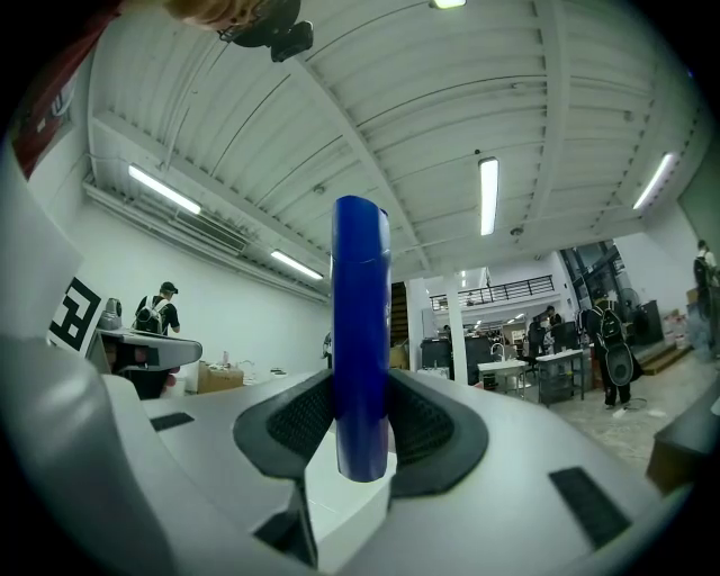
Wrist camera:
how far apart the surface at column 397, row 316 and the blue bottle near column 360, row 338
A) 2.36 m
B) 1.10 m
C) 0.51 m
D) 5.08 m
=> D) 5.08 m
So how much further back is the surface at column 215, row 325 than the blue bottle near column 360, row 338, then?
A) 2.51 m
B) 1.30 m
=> A) 2.51 m
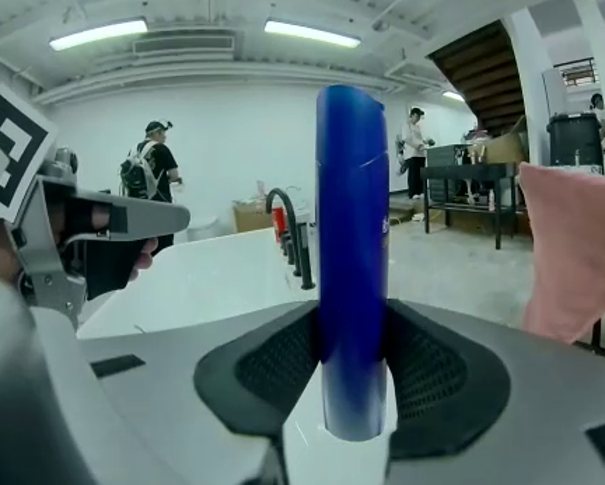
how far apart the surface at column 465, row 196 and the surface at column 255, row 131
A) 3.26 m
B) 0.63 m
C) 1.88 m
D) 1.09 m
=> A) 3.26 m
